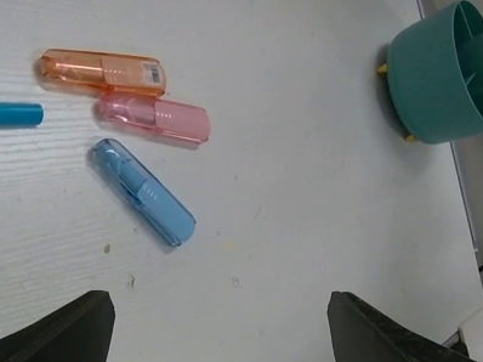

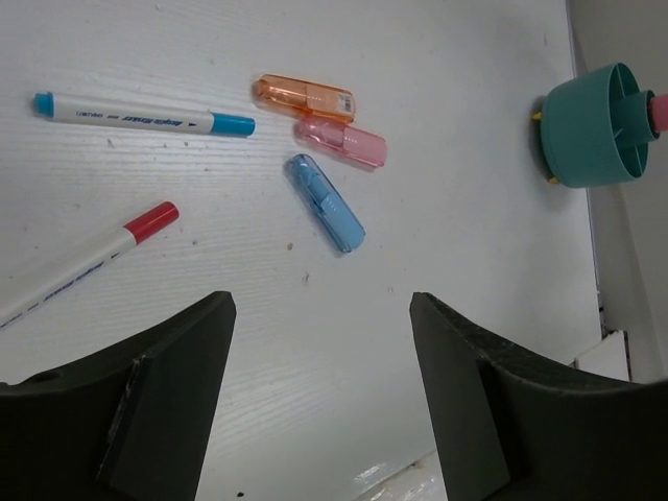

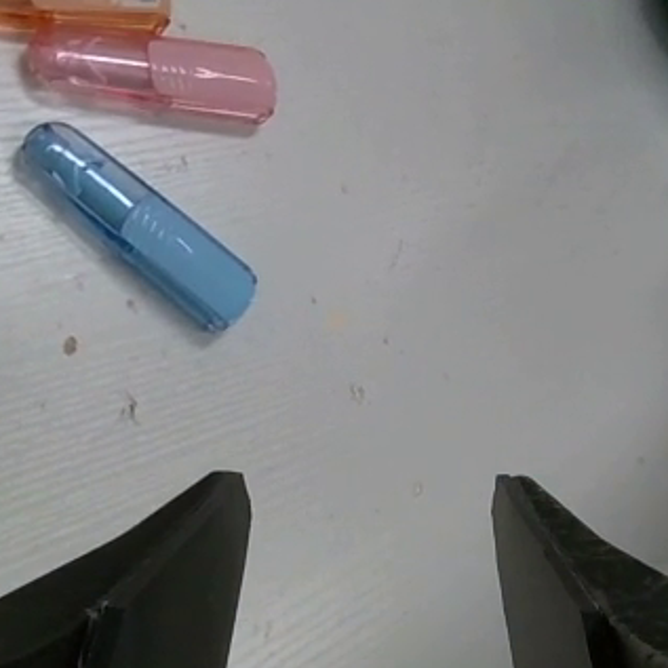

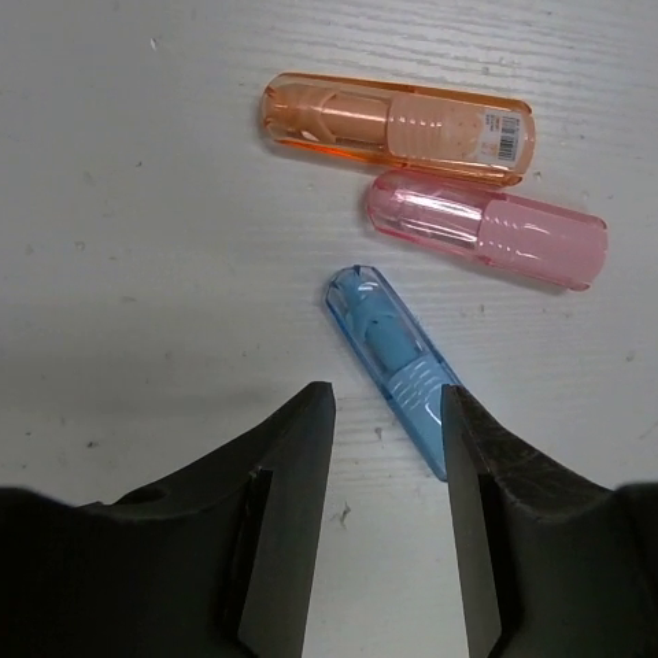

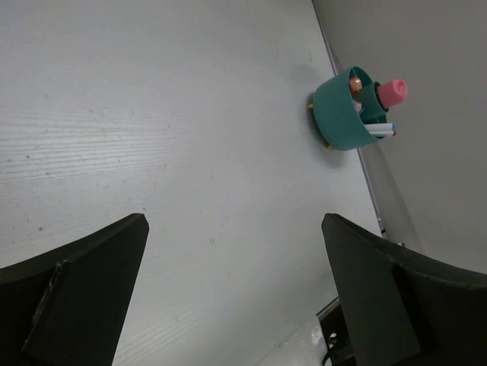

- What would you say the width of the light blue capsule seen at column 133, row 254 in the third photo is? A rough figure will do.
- 0.02 m
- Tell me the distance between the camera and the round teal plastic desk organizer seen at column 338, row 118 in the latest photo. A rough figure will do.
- 0.53 m
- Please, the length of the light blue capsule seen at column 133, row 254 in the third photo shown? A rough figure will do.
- 0.09 m
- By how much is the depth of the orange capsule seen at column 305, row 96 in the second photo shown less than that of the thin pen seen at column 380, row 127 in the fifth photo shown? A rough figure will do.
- 0.25 m
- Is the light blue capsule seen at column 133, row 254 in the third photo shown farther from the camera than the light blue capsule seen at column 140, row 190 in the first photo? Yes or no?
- no
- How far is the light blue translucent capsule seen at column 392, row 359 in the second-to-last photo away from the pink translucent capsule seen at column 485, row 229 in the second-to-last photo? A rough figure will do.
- 0.05 m
